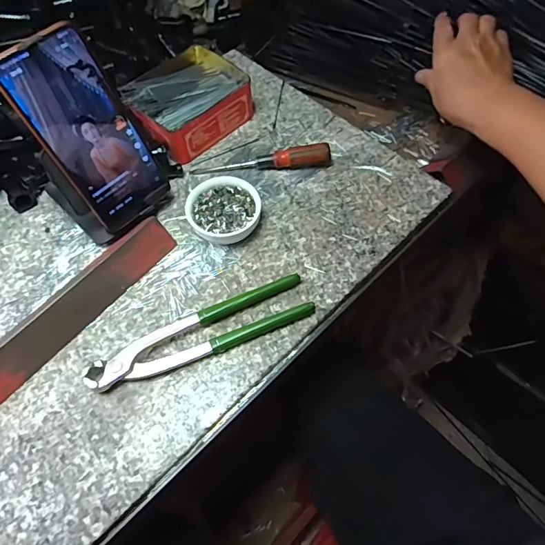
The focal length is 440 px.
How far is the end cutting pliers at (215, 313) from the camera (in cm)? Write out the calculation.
Edges: (92, 390), (313, 303)
Actual size across the line of sight ≈ 20.9 cm
Size in pixels = √((313 - 92)² + (390 - 303)²) = 238 px
Depth = focal length · actual size / size in pixels = 440 · 20.9 / 238 = 38.6 cm
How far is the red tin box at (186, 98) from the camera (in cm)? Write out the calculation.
Edges: (148, 134), (239, 68)
Actual size across the line of sight ≈ 13.0 cm
Size in pixels = √((239 - 148)² + (134 - 68)²) = 112 px
Depth = focal length · actual size / size in pixels = 440 · 13.0 / 112 = 51.1 cm
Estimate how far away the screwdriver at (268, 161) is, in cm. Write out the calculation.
Edges: (190, 170), (332, 161)
Actual size across the line of sight ≈ 15.6 cm
Size in pixels = √((332 - 190)² + (170 - 161)²) = 142 px
Depth = focal length · actual size / size in pixels = 440 · 15.6 / 142 = 48.3 cm
